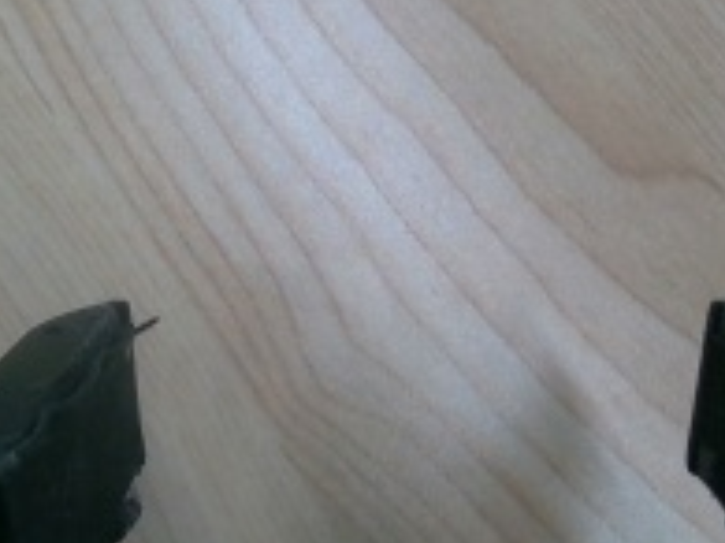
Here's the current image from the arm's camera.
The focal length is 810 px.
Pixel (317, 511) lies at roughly 12.2 centimeters from the camera.
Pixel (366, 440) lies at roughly 12.6 centimeters from the camera.
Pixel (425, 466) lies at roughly 12.5 centimeters from the camera.
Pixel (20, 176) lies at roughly 13.1 centimeters from the camera.
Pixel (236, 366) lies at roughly 12.7 centimeters from the camera.
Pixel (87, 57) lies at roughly 13.7 centimeters from the camera.
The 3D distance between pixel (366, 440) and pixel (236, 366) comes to 2.4 centimeters.
